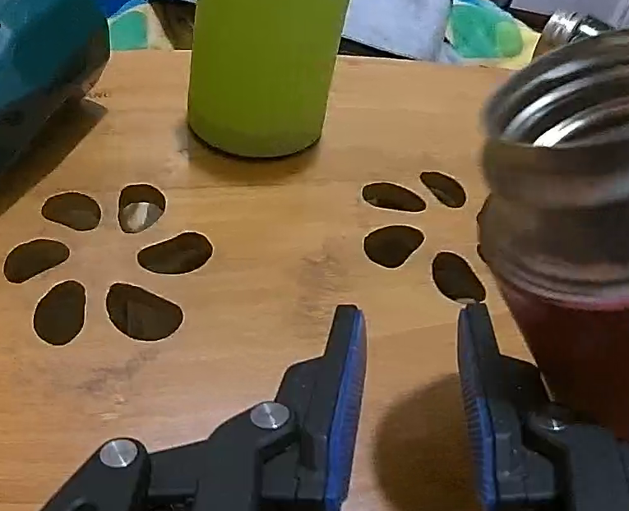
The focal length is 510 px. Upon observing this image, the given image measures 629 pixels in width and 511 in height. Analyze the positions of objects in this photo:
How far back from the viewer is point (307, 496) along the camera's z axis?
0.243ft

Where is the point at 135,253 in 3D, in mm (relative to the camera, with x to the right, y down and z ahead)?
(-65, 1, 175)

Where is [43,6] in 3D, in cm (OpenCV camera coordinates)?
(-11.4, -9.1, 16.3)

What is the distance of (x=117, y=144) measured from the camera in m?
0.211

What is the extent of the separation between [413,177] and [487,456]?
0.554ft

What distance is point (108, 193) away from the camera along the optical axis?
0.191 m

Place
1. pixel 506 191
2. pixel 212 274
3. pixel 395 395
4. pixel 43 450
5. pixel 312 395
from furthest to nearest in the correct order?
pixel 212 274, pixel 395 395, pixel 43 450, pixel 312 395, pixel 506 191

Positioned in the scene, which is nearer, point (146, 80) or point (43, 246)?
point (43, 246)

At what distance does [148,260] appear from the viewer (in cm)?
17.6

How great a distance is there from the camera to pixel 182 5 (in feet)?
1.440

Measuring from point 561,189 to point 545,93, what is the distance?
0.105ft

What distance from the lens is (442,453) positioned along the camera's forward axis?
139 millimetres

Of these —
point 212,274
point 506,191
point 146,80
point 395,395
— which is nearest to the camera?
point 506,191

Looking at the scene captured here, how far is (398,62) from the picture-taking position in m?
0.309

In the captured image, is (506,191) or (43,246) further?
(43,246)

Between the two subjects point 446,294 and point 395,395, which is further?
point 446,294

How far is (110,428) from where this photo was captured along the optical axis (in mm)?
131

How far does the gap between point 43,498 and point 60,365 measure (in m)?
0.042

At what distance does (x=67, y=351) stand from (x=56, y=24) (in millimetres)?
124

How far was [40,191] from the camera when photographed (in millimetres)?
186

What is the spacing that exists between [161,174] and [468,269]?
0.430 feet

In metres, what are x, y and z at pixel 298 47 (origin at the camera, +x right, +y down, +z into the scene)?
(-0.008, -0.080, 0.185)

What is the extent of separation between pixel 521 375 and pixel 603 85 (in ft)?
0.191
